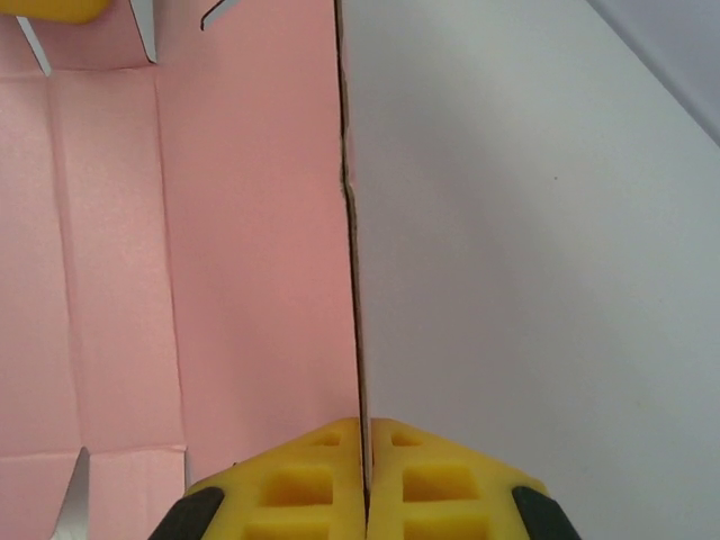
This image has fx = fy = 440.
Would you say point x=17, y=280 sits under 10 inches away from the camera? Format: JSON -> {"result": true}
From the camera, how far is point x=513, y=96? Give it in inches. Format: JSON -> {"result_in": 13.4}
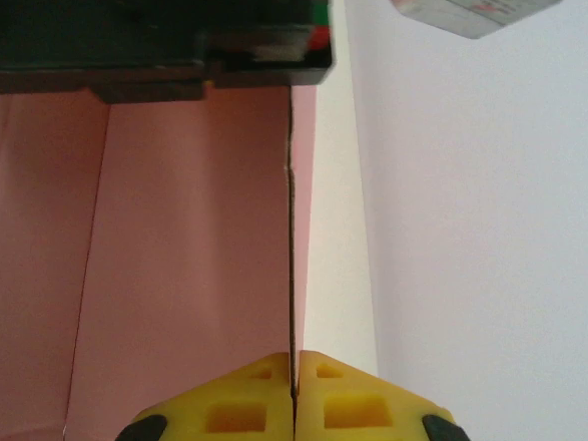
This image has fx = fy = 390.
Would you say point x=376, y=102 sits under 50 inches away from the camera? Format: JSON -> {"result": true}
From the camera, how far is point x=478, y=108? Give it in inches. Format: JSON -> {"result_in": 18.1}
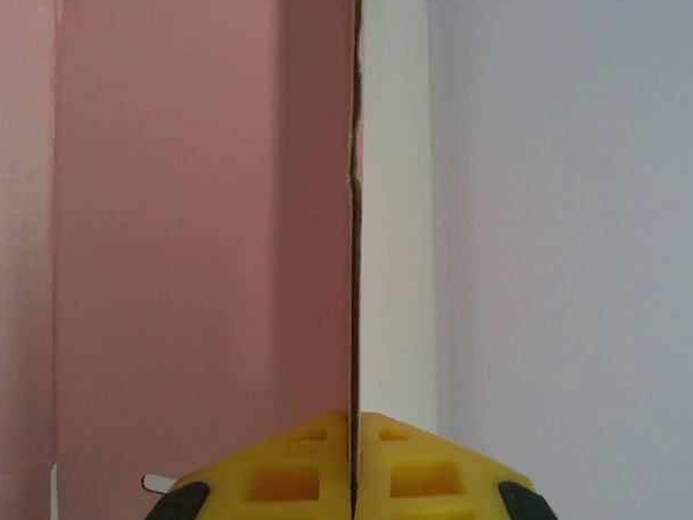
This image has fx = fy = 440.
Would you say point x=6, y=454 sits under 10 inches away from the camera? Format: JSON -> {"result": true}
From the camera, how far is point x=325, y=111? Give it in inches. Format: JSON -> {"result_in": 7.3}
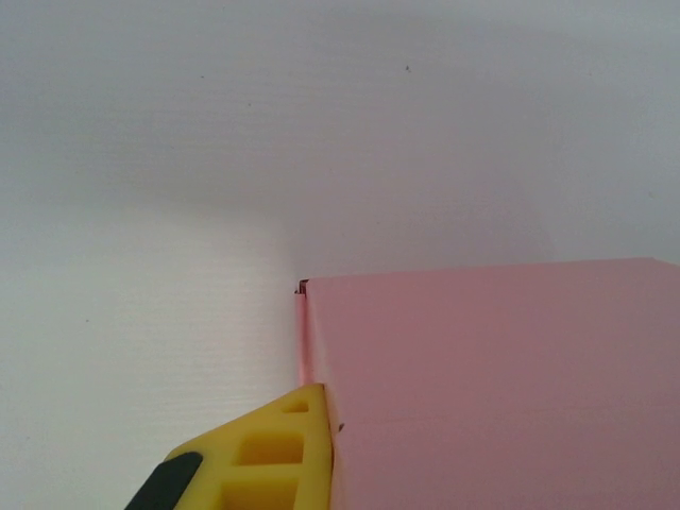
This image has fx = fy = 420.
Would you say point x=555, y=45 sits under 4 inches away from the camera? Format: JSON -> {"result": false}
From the camera, how far is point x=435, y=15? Give it in inches. Format: JSON -> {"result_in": 8.4}
